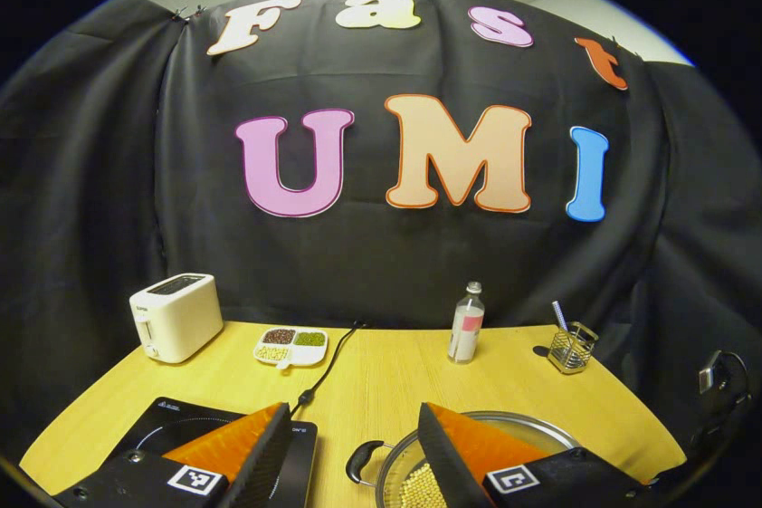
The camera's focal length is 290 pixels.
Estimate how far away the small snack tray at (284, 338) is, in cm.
61.3
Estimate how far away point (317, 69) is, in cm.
51.8
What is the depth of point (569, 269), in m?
0.628
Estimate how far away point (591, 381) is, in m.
0.418
